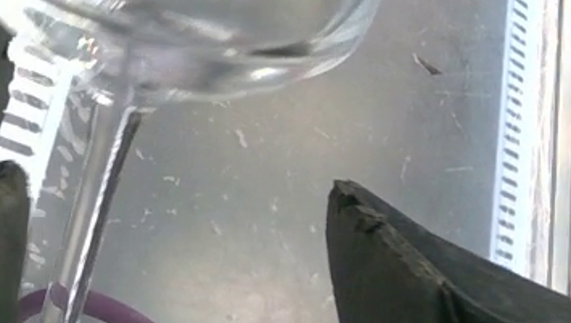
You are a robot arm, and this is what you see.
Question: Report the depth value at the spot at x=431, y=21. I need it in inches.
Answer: The camera is 19.8 in from the spot at x=431, y=21.

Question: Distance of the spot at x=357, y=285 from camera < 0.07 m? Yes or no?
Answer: No

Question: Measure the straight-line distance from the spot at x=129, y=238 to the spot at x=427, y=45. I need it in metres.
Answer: Looks like 0.269 m.

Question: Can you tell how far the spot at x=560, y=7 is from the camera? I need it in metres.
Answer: It's about 0.635 m away.

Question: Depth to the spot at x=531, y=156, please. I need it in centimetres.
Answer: Roughly 57.7 cm from the viewpoint.

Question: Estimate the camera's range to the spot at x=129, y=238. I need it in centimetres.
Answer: Close to 32.5 cm.

